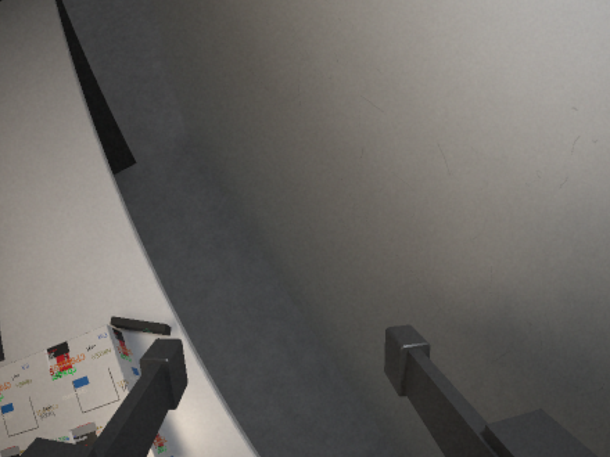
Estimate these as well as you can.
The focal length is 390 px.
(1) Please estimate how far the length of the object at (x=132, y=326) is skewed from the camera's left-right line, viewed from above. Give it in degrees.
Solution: 3
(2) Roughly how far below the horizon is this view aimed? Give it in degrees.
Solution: 65
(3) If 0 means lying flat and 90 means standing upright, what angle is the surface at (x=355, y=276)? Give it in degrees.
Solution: 90
